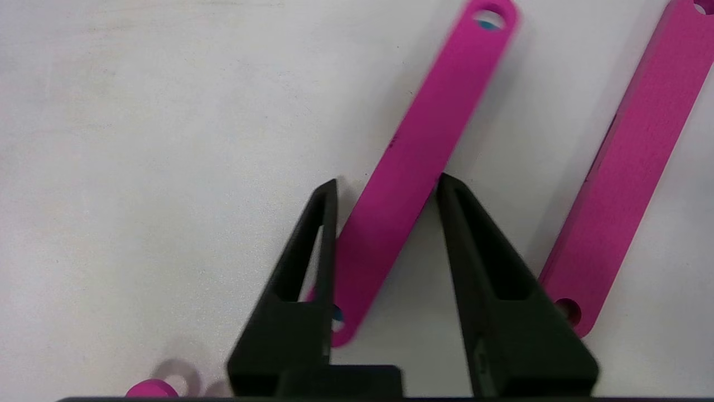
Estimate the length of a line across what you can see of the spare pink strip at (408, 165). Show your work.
Actual span: about 1.9 cm
Endpoints: (384, 152), (436, 180)
Span in pixels = sqrt((436 - 384)^2 + (180 - 152)^2) = 59 px
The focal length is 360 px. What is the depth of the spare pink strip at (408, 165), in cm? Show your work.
Depth = focal length * actual span / span in pixels = 360 * 1.9 / 59 = 11.6 cm
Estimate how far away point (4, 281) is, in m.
0.138
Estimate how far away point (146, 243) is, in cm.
13.5
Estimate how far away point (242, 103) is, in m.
0.137
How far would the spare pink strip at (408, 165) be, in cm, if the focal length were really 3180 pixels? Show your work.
Depth = focal length * actual span / span in pixels = 3180 * 1.9 / 59 = 102.4 cm
